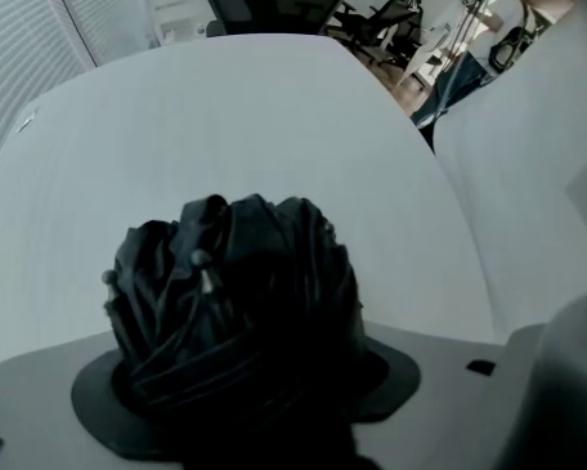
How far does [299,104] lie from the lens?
0.18 meters

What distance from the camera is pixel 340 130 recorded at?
0.578 ft

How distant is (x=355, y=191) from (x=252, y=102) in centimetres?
13.3

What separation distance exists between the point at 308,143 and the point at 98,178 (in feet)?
0.64

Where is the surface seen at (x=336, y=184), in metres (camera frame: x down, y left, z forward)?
(-0.040, -0.035, 0.156)

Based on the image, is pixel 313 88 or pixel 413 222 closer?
pixel 413 222

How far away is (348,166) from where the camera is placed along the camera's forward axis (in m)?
0.16

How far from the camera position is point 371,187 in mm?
162

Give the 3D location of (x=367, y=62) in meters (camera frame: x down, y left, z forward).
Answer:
(-1.917, -0.930, 1.754)

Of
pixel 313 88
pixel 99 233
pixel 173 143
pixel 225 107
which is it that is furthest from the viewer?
pixel 313 88

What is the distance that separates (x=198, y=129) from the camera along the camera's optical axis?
150 millimetres

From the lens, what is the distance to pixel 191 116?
15.3 centimetres

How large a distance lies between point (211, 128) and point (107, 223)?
0.406 ft

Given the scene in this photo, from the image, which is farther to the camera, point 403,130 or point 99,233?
point 403,130

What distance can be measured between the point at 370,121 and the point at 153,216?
0.744 feet

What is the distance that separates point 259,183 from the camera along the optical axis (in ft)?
0.47

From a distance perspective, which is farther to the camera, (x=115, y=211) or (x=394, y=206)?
(x=394, y=206)

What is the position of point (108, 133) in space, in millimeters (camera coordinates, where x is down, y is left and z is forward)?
(-109, 189, 132)

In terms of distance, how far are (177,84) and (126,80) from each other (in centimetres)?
9.4

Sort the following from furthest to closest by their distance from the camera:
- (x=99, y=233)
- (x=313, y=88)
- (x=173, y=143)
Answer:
(x=313, y=88) → (x=173, y=143) → (x=99, y=233)

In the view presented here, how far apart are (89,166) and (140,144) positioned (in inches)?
2.37

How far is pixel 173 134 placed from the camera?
14.4cm

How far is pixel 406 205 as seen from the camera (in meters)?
0.16
